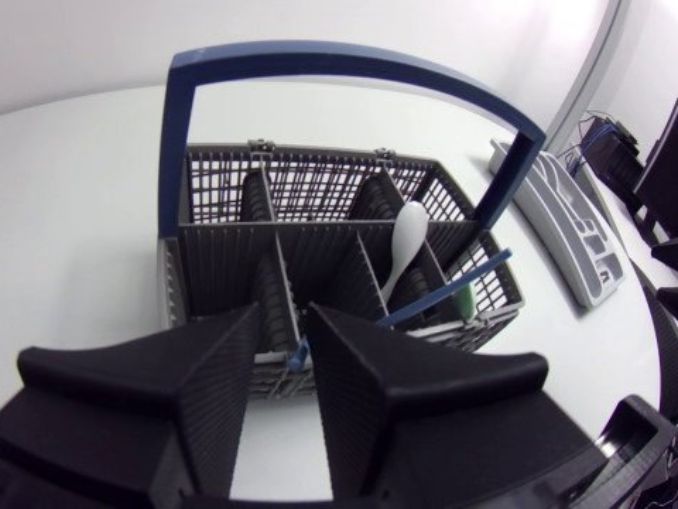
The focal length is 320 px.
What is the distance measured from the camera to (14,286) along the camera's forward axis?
18.0 cm

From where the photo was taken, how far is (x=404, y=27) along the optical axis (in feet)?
1.85

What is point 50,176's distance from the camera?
261mm

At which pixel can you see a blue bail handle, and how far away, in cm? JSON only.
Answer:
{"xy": [338, 64], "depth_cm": 9.9}

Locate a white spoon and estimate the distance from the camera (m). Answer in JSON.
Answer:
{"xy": [406, 232], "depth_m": 0.198}

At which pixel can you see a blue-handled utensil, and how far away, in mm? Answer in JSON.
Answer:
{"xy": [447, 290], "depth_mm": 134}

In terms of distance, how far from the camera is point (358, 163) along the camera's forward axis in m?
0.24

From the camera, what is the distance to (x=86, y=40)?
12.08 inches

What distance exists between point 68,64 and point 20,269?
39.0 cm

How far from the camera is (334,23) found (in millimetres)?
503

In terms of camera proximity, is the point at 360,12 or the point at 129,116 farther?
the point at 360,12

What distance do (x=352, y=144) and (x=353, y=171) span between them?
24.2cm

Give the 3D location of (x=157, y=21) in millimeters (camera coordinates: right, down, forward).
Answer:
(-279, -379, 355)

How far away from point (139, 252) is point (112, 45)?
0.40m

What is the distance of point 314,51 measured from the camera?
9.3cm

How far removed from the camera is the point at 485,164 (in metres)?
0.59

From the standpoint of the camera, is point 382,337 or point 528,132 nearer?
point 382,337

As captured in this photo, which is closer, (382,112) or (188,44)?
(188,44)

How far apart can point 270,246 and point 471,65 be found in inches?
33.92

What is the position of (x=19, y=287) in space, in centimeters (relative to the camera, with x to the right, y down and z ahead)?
(-28.7, 3.9, 18.1)
